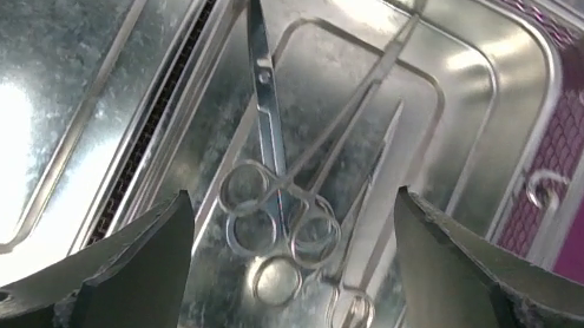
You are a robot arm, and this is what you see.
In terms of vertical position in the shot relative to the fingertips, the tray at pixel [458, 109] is further up.
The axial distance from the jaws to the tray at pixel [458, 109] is 109 mm.
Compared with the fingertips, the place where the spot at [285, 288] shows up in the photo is lower.
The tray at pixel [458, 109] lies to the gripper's right.
